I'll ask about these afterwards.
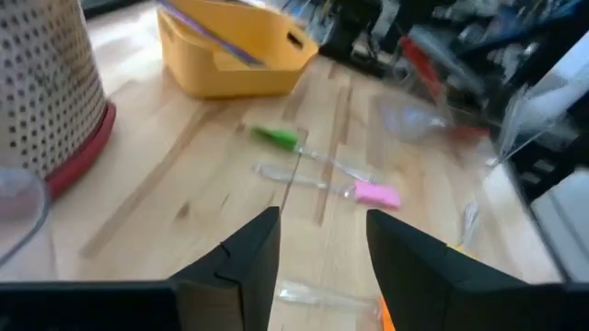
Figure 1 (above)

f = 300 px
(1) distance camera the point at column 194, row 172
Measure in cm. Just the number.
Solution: 29.9
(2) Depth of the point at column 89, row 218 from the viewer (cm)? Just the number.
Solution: 23.3
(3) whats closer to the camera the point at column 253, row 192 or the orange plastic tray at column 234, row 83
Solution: point at column 253, row 192
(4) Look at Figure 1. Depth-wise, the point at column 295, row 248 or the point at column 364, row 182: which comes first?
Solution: point at column 295, row 248
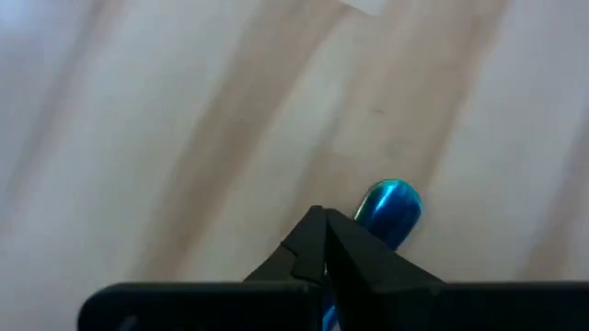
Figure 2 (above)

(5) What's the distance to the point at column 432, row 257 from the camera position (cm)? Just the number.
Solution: 10.6
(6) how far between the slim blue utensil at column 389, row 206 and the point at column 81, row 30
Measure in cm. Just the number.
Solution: 12.6
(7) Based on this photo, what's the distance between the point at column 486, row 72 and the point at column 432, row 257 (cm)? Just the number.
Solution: 6.8
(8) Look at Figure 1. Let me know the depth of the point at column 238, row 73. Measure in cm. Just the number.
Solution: 38.1
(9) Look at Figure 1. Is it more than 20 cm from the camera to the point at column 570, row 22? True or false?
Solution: True.
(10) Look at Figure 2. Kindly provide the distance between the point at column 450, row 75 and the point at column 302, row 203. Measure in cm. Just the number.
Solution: 6.9
